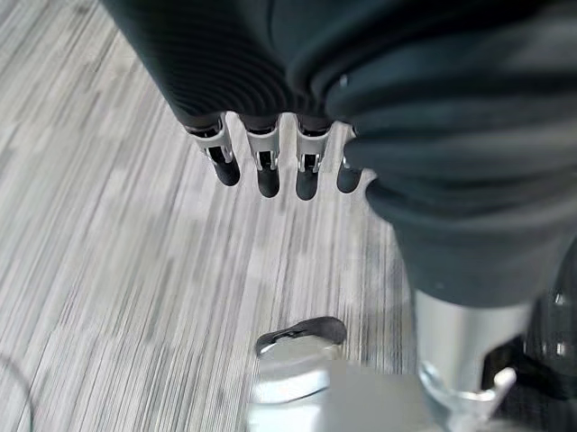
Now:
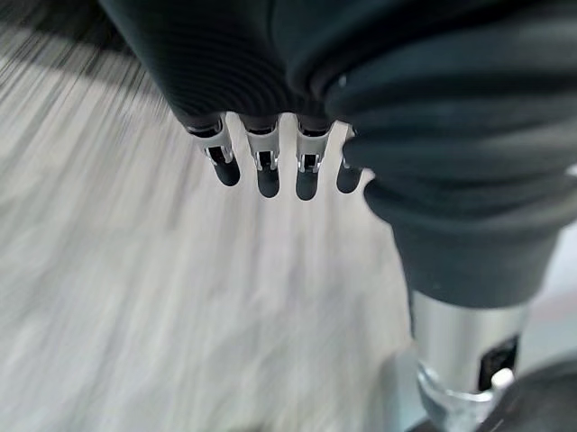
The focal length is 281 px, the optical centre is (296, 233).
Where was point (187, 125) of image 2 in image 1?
on the gripper
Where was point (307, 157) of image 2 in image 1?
on the gripper
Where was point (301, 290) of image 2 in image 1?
hidden
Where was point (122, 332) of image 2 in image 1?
[194, 175]
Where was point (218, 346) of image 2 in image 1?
hidden
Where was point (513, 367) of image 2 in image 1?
on the gripper
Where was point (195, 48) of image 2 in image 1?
on the gripper
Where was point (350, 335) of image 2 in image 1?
hidden
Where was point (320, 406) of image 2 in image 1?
[356, 248]
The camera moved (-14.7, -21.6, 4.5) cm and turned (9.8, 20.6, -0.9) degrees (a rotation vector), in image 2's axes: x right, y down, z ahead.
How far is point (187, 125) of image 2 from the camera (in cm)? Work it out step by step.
Same point in image 1: it moves with the camera, so can't triangulate
Estimated depth ≈ 9.8 cm
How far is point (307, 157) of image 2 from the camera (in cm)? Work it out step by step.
Same point in image 1: it moves with the camera, so can't triangulate
Estimated depth ≈ 15.5 cm
